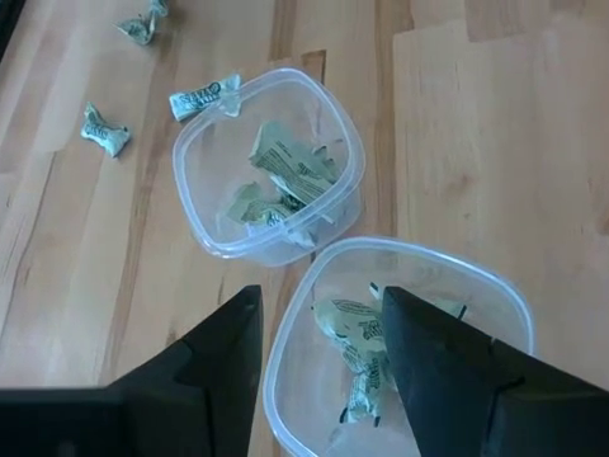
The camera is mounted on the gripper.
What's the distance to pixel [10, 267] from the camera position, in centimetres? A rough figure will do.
30 centimetres.
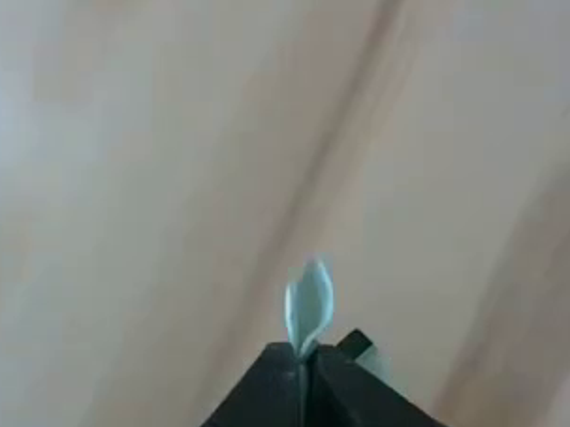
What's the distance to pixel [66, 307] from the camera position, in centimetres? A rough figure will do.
18 centimetres.
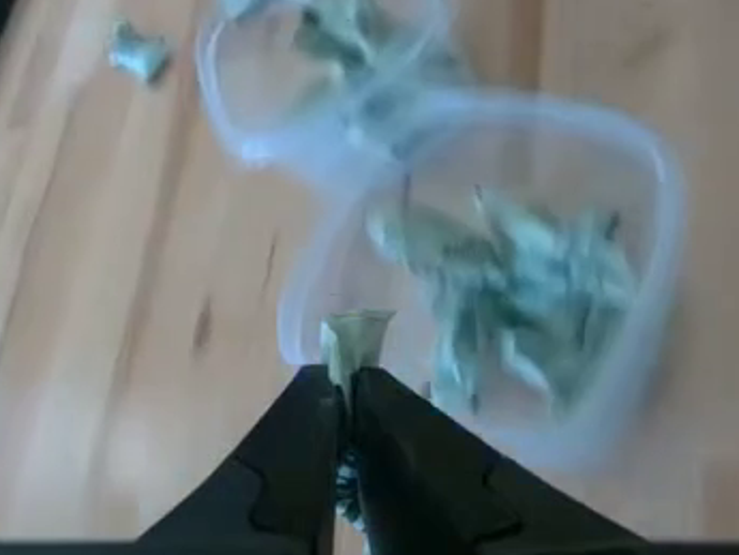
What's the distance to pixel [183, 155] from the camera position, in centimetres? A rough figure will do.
32 centimetres.
